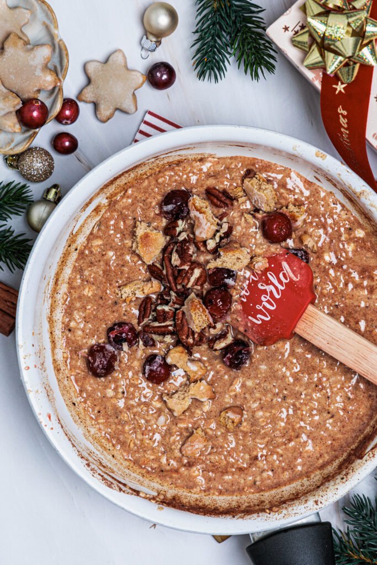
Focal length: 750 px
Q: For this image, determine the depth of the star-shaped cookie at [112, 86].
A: Approximately 21.7 in.
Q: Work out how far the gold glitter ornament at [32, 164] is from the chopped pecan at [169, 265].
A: Looks like 4.8 in.
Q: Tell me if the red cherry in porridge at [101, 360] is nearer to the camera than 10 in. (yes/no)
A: no
